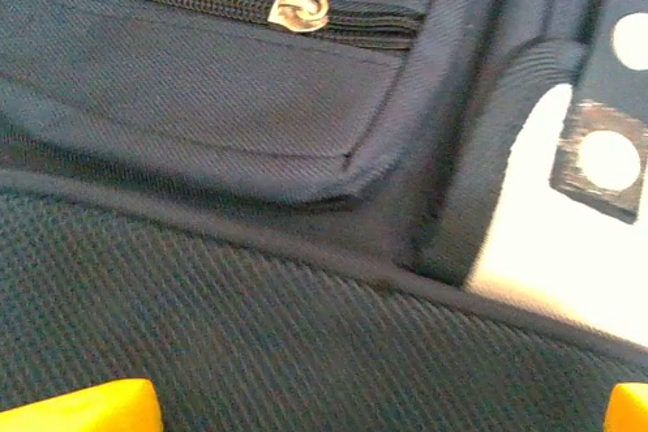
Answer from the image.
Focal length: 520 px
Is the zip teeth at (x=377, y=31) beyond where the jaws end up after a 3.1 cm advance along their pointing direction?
Yes
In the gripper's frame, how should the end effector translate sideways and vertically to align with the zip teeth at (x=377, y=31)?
Left by 0.2 cm, up by 5.6 cm
